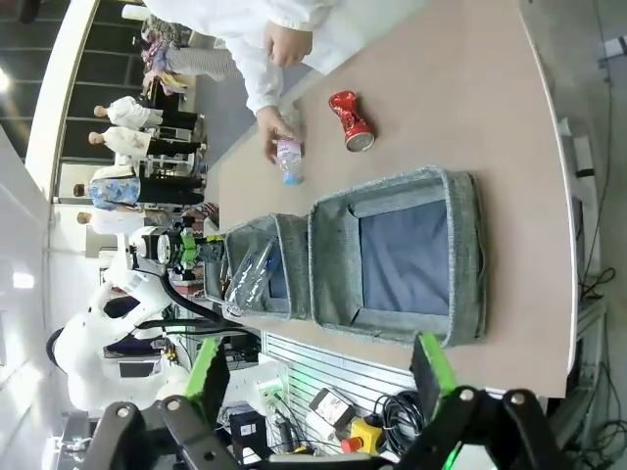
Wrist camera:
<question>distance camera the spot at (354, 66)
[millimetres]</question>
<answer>The spot at (354, 66) sits about 646 millimetres away.</answer>
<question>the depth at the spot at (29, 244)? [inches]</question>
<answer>Its depth is about 153.6 inches.</answer>
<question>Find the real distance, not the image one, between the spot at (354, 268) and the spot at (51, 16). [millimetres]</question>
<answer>Estimated: 7755 millimetres.</answer>
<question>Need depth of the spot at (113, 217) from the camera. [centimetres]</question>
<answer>Depth: 447.8 centimetres.</answer>
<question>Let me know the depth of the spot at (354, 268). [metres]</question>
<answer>Maybe 0.626 metres.</answer>
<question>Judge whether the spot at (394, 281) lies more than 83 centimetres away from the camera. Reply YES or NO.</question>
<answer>NO</answer>
